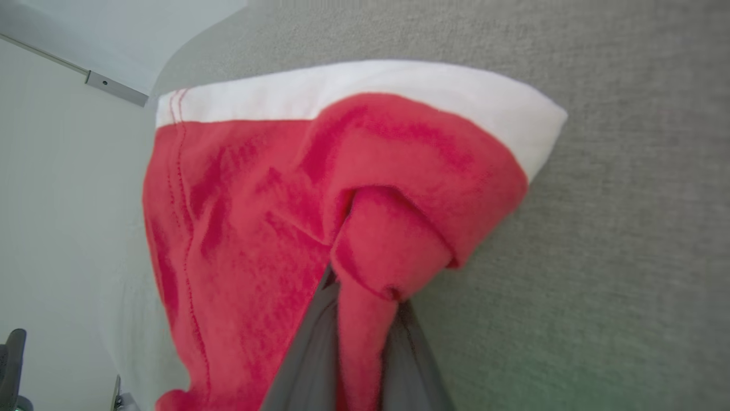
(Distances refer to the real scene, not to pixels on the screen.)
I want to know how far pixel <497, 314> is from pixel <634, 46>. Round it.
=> 0.11 meters
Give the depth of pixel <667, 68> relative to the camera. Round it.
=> 0.09 meters
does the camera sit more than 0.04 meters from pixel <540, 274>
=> yes
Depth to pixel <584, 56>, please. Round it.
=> 0.10 meters
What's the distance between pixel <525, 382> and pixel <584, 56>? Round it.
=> 0.12 meters
